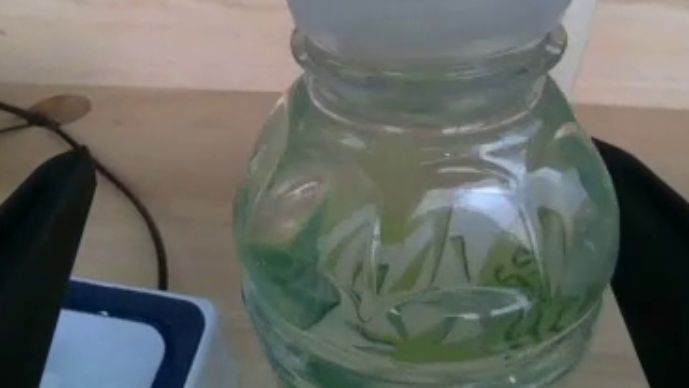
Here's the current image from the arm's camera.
(1) Is the point at <139, 330> located more distant from the camera compared to the point at <133, 72>?
Solution: no
(2) I'd like the distance from the camera to the point at <131, 68>.
Solution: 46.6 centimetres
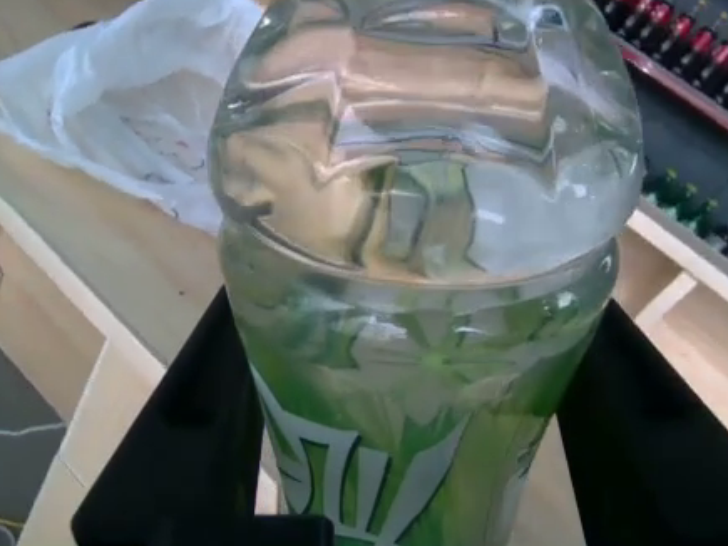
(3) Is the point at <39, 64> located more distant from the camera compared to the point at <12, 163>?
Solution: yes
(4) I'd like the distance from the camera to the point at <22, 394>.
Solution: 125.3 centimetres
